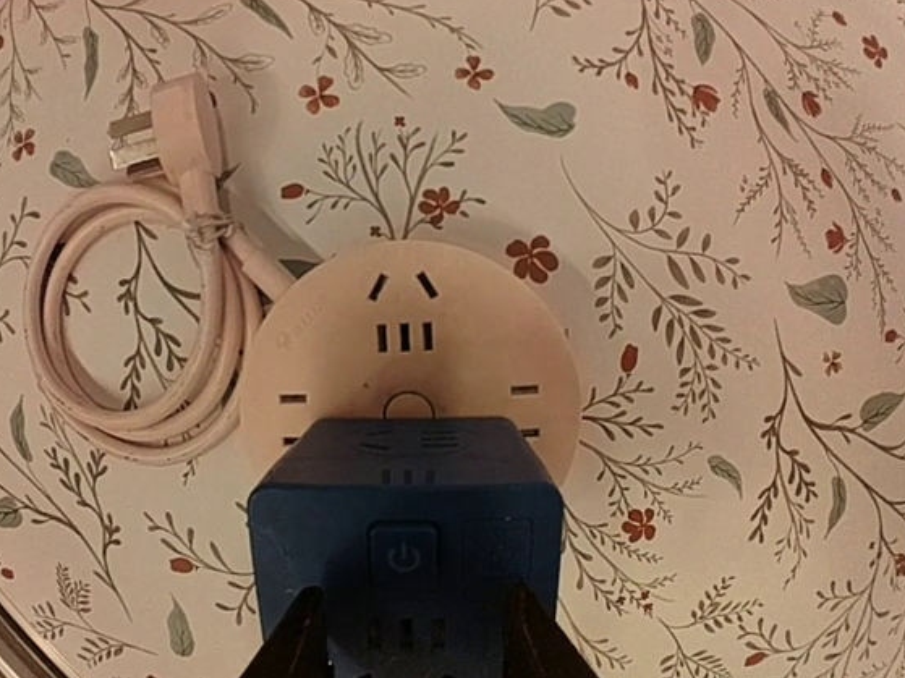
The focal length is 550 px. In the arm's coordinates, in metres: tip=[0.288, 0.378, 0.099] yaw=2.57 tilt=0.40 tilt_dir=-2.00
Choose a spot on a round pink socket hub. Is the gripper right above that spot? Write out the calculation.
Round pink socket hub: pixel (413, 329)
Where the gripper would land: (414, 606)
Error right in the image ≈ -0.002 m
Error up in the image ≈ 0.050 m
Image right, in the arm's axes = (cos(yaw), sin(yaw)) = (cos(2.57), sin(2.57)) = (-0.841, 0.541)
Image up, in the arm's axes = (-sin(yaw), cos(yaw)) = (-0.541, -0.841)
Move = error right · image right + error up · image up = -0.002 · (-0.841, 0.541) + 0.050 · (-0.541, -0.841) = (-0.025, -0.043) m
New position = tip + move = (0.288, 0.378) + (-0.025, -0.043) = (0.263, 0.335) m
Distance to move = √((-0.025)² + (-0.043)²) = 0.050 m
Lined up (within 0.02 m)? 0.050 ≥ 0.02, so no
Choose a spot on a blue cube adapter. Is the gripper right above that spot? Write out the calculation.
Blue cube adapter: pixel (405, 563)
Where the gripper would land: (414, 606)
Error right in the image ≈ -0.002 m
Error up in the image ≈ 0.010 m
Image right, in the arm's axes = (cos(yaw), sin(yaw)) = (cos(2.57), sin(2.57)) = (-0.841, 0.541)
Image up, in the arm's axes = (-sin(yaw), cos(yaw)) = (-0.541, -0.841)
Move = error right · image right + error up · image up = -0.002 · (-0.841, 0.541) + 0.010 · (-0.541, -0.841) = (-0.004, -0.009) m
New position = tip + move = (0.288, 0.378) + (-0.004, -0.009) = (0.284, 0.369) m
Distance to move = √((-0.004)² + (-0.009)²) = 0.010 m
Lined up (within 0.02 m)? 0.010 < 0.02, so yes
